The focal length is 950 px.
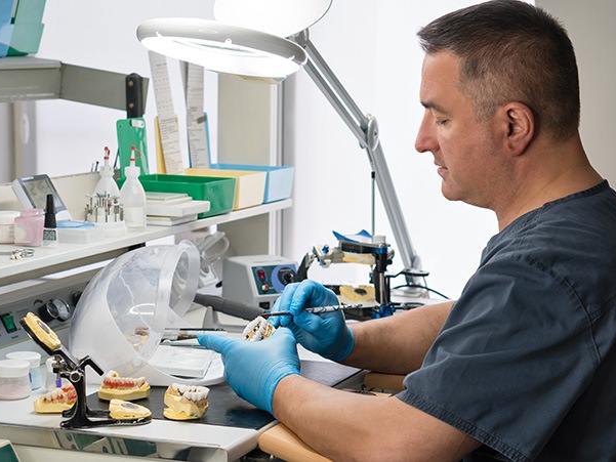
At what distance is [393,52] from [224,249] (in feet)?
3.89

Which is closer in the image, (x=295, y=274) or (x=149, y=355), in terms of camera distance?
(x=149, y=355)

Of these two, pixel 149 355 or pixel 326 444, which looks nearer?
pixel 326 444

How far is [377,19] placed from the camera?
3502 mm

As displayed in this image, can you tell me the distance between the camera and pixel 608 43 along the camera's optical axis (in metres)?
2.79

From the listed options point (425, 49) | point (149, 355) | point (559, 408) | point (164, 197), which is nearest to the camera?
point (559, 408)

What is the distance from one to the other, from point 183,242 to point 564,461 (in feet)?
3.25

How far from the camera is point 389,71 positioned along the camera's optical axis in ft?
11.5

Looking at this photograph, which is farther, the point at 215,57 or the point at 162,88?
the point at 162,88

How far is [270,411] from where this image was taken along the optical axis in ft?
5.17

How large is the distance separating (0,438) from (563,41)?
1.11m

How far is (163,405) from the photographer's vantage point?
1.68 m

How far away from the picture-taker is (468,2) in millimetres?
3408

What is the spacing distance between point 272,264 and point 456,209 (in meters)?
1.12

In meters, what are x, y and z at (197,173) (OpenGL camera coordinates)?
(-0.31, 0.16, -2.70)

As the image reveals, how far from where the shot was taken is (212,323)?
233cm

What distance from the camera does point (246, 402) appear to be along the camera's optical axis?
171 cm

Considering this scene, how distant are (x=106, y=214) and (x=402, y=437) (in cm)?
103

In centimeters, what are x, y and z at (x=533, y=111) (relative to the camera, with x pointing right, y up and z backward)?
(33, 18, -139)

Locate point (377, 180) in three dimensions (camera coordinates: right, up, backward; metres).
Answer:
(0.19, 0.13, -2.55)

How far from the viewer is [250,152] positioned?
3.00m

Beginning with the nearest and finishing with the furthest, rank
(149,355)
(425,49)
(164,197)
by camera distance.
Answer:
1. (425,49)
2. (149,355)
3. (164,197)

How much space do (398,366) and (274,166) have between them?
106 cm
